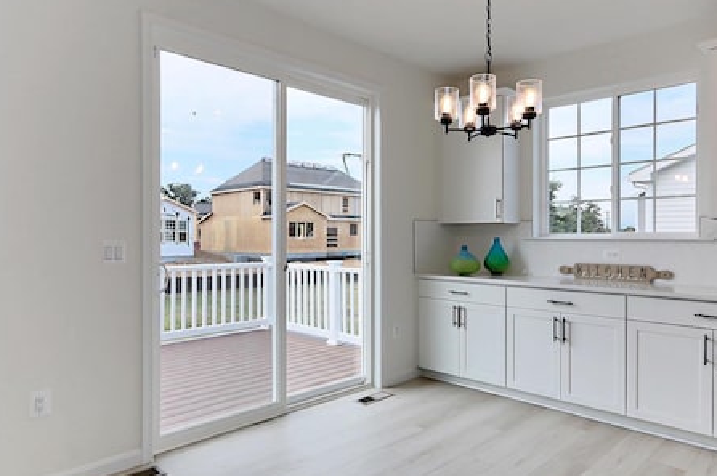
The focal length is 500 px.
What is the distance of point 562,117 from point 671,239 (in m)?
1.37

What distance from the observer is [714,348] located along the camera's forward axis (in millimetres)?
2784

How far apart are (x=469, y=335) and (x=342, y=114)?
2093 mm

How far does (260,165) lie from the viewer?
3478 millimetres

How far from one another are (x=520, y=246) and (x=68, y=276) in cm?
337

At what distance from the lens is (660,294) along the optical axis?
3.00 meters

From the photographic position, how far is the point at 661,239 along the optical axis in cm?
351

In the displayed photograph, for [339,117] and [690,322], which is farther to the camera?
[339,117]

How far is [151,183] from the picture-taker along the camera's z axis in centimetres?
290

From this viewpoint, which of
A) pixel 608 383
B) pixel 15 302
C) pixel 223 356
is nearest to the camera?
pixel 15 302

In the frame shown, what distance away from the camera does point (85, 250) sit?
268 cm

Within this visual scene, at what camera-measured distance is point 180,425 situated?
312 cm

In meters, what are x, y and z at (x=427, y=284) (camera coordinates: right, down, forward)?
(0.63, 0.42, 4.40)

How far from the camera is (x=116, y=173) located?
109 inches

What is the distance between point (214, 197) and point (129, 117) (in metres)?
0.68

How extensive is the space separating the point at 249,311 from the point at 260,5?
2075 millimetres

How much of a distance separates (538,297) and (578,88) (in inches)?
69.9

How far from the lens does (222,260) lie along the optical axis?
10.8ft

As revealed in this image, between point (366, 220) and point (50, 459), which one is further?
point (366, 220)

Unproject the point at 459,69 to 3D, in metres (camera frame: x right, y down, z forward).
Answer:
(0.94, -1.54, 4.52)

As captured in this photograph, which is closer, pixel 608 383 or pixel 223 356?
pixel 608 383

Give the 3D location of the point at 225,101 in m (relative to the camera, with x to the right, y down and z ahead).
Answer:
(-0.86, -0.89, 3.31)

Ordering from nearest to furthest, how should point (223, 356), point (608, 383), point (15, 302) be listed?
point (15, 302)
point (608, 383)
point (223, 356)
